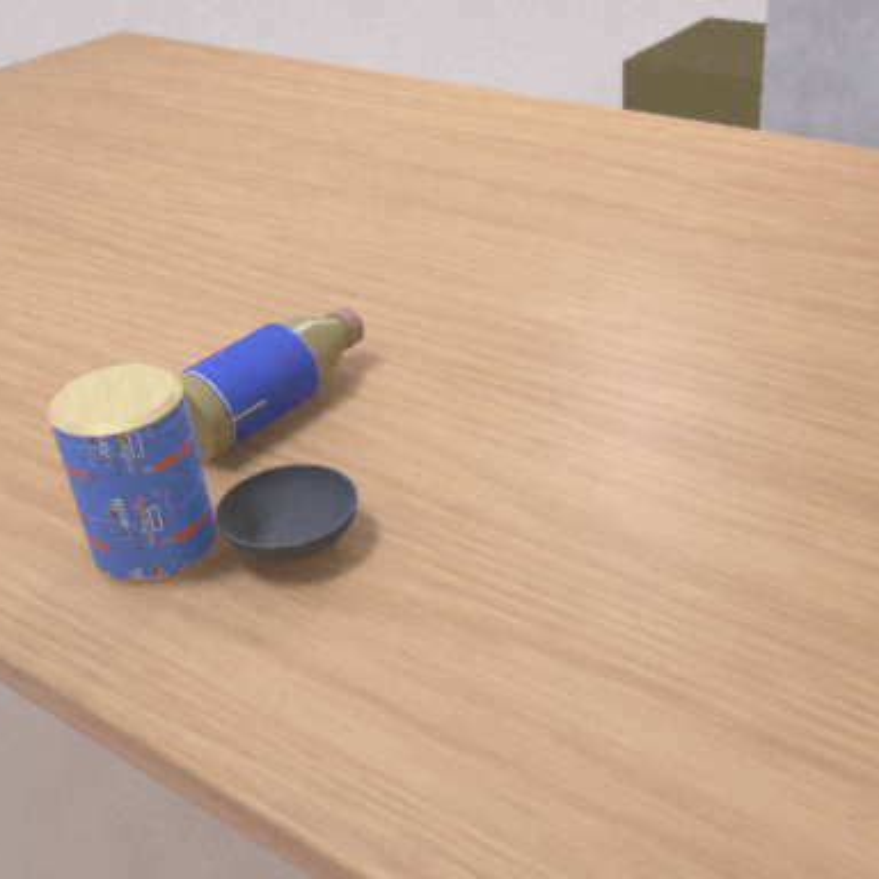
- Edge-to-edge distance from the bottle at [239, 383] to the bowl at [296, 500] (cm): 5.4
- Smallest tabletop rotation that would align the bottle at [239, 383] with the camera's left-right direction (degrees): 51
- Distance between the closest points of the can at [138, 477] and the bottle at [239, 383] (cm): 4.2
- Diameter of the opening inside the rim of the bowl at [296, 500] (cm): 8.0
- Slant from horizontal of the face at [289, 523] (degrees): 1
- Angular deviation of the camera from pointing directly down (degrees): 57
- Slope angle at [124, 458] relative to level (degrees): 90
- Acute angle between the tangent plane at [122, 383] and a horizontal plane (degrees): 0
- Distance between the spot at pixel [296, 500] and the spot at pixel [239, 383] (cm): 9.8
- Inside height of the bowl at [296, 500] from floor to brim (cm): 2.3
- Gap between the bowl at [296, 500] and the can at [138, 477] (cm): 0.6
